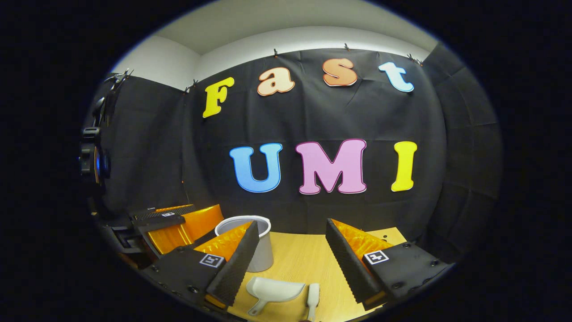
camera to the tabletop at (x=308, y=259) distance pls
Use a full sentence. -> The picture puts the tabletop at (x=308, y=259) at a depth of 0.510 meters.
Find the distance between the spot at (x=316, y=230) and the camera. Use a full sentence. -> The spot at (x=316, y=230) sits 0.746 meters from the camera.
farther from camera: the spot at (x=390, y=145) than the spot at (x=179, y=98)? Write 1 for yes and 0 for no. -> 0
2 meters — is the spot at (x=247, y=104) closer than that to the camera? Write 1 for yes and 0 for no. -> 1
